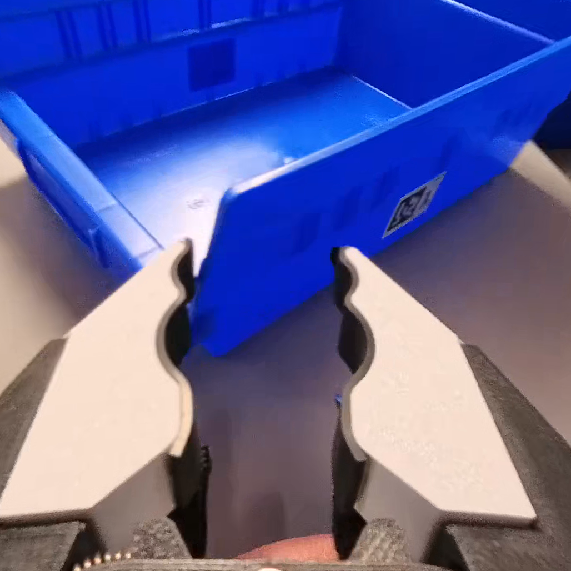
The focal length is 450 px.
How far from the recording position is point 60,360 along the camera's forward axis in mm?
86

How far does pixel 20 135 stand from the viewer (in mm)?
198

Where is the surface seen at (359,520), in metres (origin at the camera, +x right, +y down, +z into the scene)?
(0.026, 0.084, 0.159)

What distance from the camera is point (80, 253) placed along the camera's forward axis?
23.3cm

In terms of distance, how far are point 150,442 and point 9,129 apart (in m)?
0.198

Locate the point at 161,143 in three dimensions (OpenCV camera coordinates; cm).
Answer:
(-8.2, -9.3, 29.2)

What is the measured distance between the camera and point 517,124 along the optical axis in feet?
0.800

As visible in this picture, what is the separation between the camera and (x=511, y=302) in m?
0.246

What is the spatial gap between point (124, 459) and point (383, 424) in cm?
4.3

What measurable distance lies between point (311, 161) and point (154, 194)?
0.151 meters

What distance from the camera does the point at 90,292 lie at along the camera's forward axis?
0.711ft

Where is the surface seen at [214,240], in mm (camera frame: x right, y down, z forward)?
(-21, -13, 130)

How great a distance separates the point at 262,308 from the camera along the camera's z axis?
18.2 cm

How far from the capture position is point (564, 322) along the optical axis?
240 mm

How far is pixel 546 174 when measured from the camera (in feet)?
1.089
